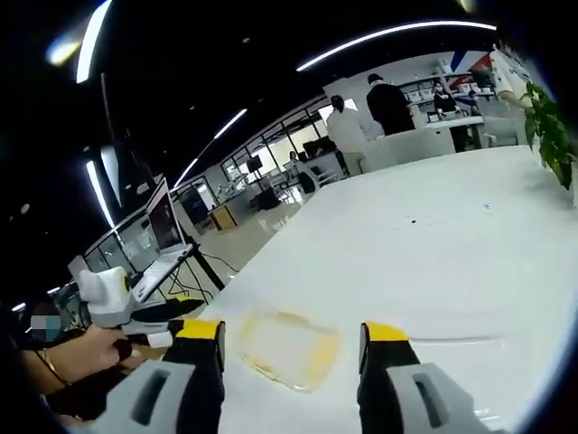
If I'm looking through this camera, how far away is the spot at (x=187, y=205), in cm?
504.6 centimeters

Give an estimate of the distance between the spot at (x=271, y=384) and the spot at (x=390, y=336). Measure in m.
0.216 meters

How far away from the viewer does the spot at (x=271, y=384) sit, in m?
0.204 meters

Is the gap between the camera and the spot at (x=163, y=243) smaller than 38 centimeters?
no

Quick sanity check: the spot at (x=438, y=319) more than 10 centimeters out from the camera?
yes

